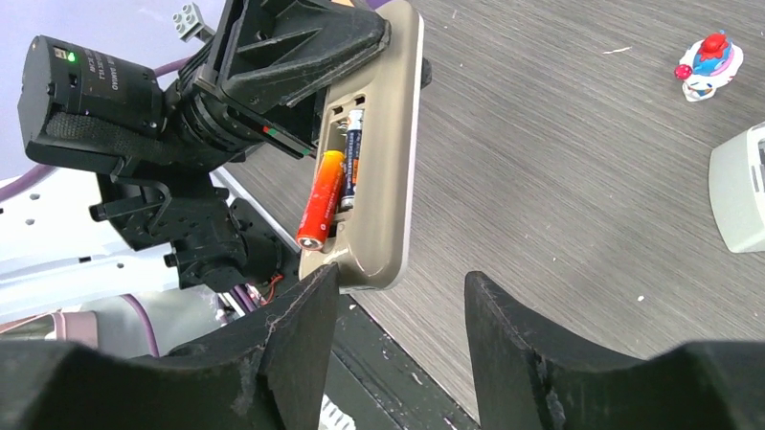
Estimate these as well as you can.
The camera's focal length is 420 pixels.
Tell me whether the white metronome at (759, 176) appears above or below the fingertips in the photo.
Above
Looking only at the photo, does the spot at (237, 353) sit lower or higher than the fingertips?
Lower
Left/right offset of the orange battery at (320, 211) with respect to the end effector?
Left by 3 centimetres
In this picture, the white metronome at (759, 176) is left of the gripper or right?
Right
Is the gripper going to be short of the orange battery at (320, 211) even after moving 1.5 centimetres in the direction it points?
Yes
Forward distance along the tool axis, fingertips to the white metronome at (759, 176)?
13 centimetres
